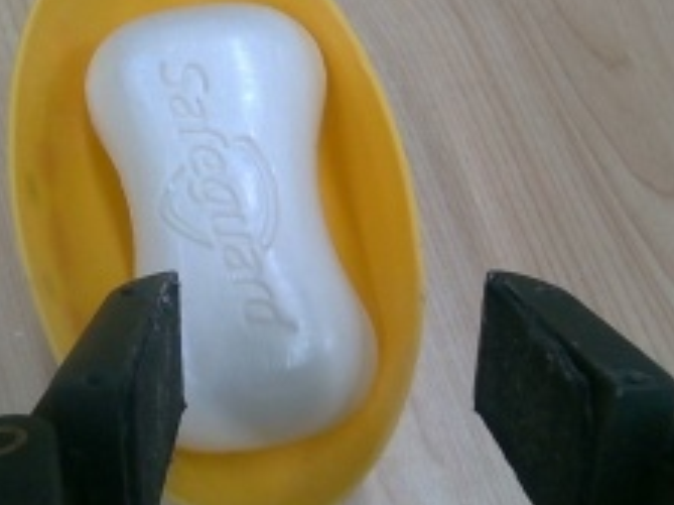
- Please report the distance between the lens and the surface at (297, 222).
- Somewhere near 13.7 cm.
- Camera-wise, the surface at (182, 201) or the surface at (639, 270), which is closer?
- It looks like the surface at (182, 201) is nearer.
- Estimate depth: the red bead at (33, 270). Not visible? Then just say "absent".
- absent
